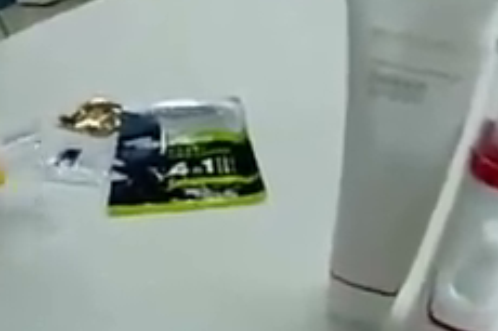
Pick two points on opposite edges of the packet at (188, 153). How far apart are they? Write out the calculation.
Actual size: about 12.0 cm
Opposite edges: (110, 163), (252, 146)
Size in the image = sqrt((252 - 110)^2 + (163 - 146)^2) = 143 px
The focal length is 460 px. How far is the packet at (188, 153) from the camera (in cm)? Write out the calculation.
Depth = focal length * actual size / size in the image = 460 * 12.0 / 143 = 38.6 cm
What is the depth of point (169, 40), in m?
0.613
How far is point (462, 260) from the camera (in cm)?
13.6
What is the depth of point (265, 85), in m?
0.482
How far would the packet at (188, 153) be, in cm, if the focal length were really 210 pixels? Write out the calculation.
Depth = focal length * actual size / size in the image = 210 * 12.0 / 143 = 17.6 cm
